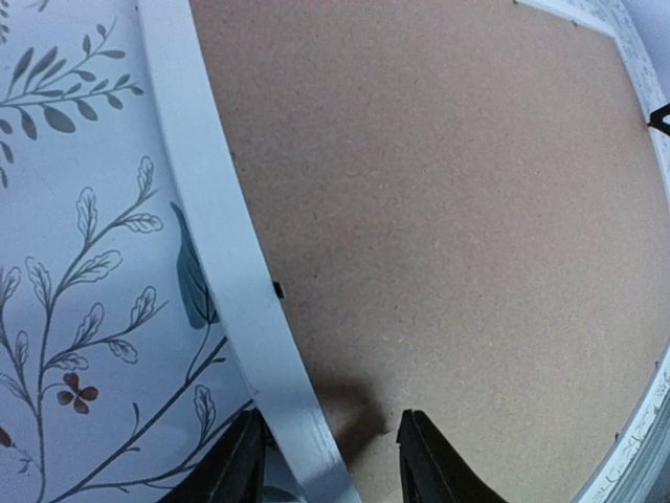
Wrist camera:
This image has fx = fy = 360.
Out of the spot at pixel (128, 489) and the spot at pixel (532, 23), closest to the camera is the spot at pixel (128, 489).
Out of the spot at pixel (358, 161) and the spot at pixel (120, 278), closest to the camera is the spot at pixel (120, 278).
The spot at pixel (89, 419) has a depth from the camera of 77 millimetres.
Looking through the camera, the spot at pixel (85, 41) is about 83 millimetres away.
Measured from the camera, the spot at pixel (190, 168) is 87 millimetres away.
The spot at pixel (120, 278) lies at a distance from the spot at pixel (532, 23) of about 254 millimetres.
